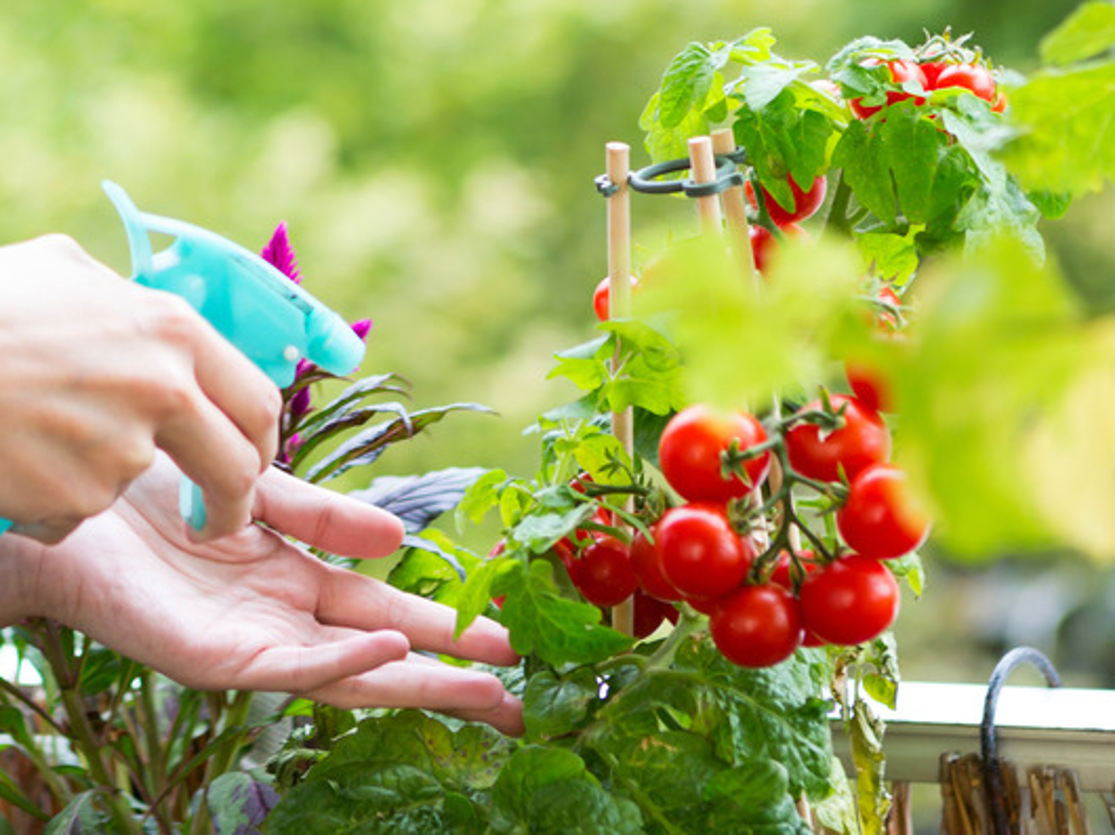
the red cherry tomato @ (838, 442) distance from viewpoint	82.8 centimeters
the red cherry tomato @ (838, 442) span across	3.8 centimeters
